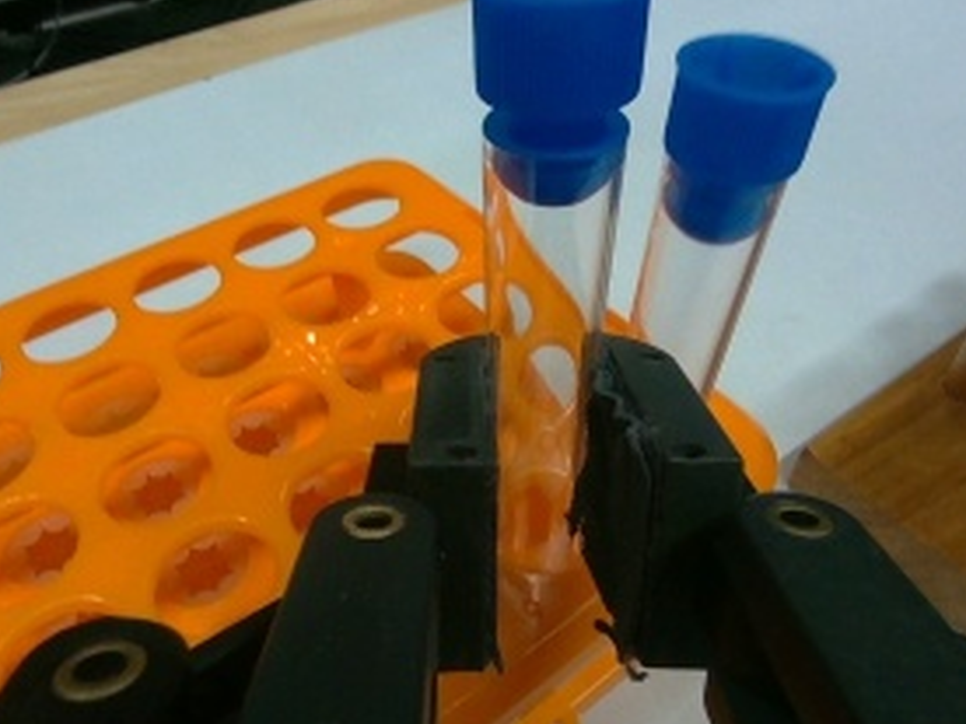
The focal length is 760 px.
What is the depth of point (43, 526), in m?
0.122
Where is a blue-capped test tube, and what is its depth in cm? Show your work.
Location: (754, 82)
Endpoints: (649, 339), (767, 39)
Span in the image = √((767 − 649)² + (339 − 39)²) = 322 px
Real span ≈ 3.5 cm
Depth = focal length × real span ÷ span in the image = 760 × 3.5 ÷ 322 = 8.3 cm
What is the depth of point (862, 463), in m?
0.166
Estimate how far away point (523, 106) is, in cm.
6.1
